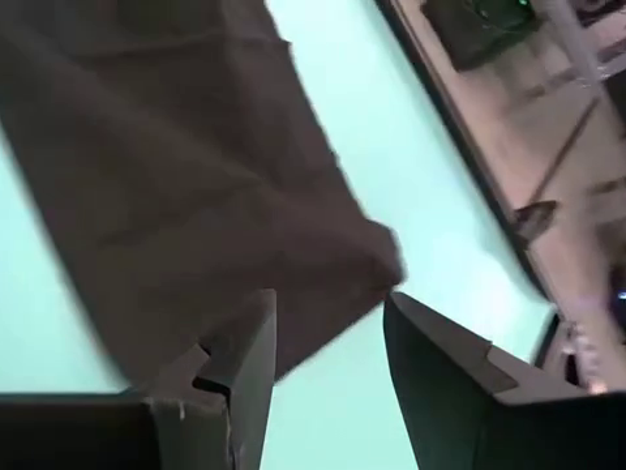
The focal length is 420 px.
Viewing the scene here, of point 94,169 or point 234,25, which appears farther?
point 234,25

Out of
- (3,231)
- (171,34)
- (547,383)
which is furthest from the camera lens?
(171,34)

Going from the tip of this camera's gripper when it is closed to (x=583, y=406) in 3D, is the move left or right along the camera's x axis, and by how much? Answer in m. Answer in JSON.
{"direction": "right", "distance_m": 0.025}

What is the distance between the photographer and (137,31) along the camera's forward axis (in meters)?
0.280

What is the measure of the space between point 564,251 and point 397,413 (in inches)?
124.54

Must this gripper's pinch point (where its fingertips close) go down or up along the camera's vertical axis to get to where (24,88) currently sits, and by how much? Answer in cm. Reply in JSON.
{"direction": "up", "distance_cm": 10.0}

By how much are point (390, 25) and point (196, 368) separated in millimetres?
503

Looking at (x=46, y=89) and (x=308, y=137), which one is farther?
(x=308, y=137)

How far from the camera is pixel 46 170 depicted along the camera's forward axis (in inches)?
8.50

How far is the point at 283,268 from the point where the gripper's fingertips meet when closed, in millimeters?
181

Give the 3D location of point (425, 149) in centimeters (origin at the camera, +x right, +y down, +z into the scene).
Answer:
(11.8, -9.0, 45.4)

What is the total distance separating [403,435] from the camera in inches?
12.39

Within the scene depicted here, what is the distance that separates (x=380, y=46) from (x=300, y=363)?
34.6 cm

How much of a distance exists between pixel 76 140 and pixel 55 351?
0.115 m

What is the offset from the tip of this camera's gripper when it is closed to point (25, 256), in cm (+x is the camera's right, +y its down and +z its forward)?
(-14.5, -0.8, 8.9)

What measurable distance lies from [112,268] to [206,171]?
3.50 inches

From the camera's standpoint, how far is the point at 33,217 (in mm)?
206

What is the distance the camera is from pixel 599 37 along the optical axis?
266.1cm

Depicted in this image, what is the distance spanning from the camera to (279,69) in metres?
0.352

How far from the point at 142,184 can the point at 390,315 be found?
19.5 cm

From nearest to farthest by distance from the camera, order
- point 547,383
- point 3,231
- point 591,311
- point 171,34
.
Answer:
point 547,383 → point 3,231 → point 171,34 → point 591,311

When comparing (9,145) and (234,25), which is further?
(234,25)

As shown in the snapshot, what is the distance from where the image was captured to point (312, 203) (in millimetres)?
326

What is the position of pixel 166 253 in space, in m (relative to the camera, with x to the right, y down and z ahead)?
(-0.085, 0.011, 0.241)

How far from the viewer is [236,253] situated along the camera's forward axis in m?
0.269

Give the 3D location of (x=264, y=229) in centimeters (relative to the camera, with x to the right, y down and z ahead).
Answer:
(-3.4, -0.4, 28.8)

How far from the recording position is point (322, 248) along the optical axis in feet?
1.027
